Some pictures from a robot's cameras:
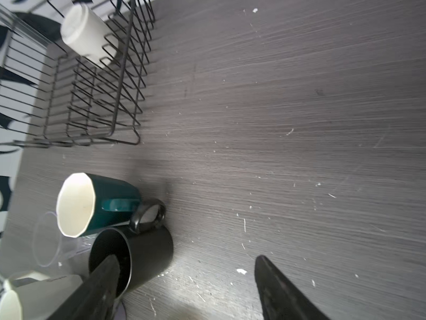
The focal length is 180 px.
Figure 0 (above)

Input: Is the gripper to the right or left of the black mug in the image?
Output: right
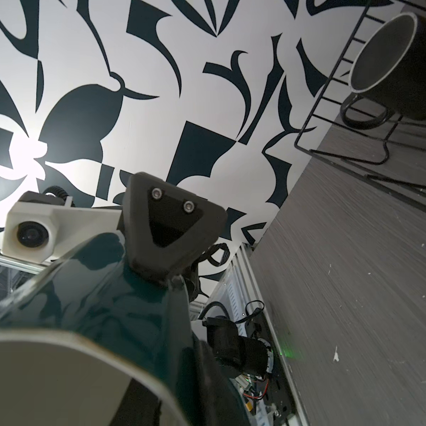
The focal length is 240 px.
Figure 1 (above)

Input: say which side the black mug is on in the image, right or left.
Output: right
